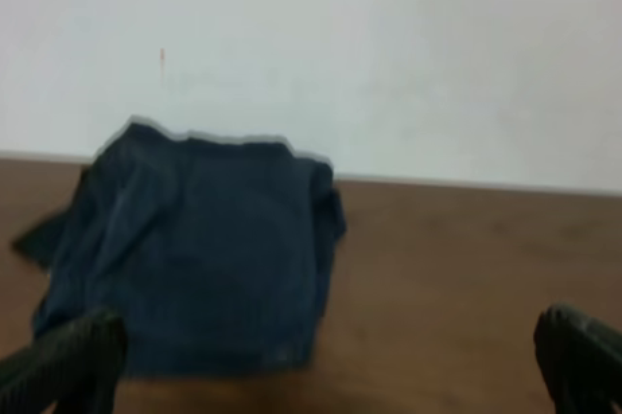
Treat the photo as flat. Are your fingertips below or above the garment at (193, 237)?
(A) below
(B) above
A
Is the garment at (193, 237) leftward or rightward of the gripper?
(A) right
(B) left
B
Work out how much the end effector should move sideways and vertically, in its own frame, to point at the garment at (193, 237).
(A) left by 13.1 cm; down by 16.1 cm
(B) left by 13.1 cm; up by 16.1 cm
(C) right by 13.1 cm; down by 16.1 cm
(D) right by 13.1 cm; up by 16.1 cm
A
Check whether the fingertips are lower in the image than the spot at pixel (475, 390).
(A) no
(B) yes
A
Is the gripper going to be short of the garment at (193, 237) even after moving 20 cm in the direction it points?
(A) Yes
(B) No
A
